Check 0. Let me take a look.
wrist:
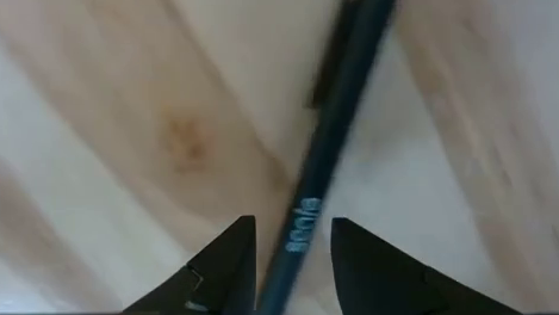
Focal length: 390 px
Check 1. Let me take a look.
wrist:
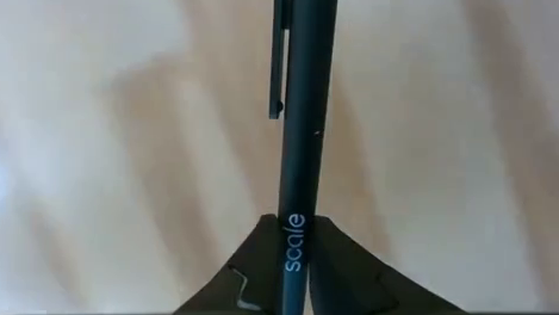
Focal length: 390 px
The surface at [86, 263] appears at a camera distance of 163 mm.
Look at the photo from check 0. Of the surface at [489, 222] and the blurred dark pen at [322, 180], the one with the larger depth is the surface at [489, 222].
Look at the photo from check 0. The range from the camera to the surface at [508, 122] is 120 mm.
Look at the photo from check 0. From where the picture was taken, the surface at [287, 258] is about 120 mm away.
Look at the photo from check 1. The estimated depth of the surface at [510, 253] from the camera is 140 mm.
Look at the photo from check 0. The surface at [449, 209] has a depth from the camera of 128 mm.
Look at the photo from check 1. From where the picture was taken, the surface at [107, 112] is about 146 mm away.
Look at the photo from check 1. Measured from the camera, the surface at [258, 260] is 76 mm away.
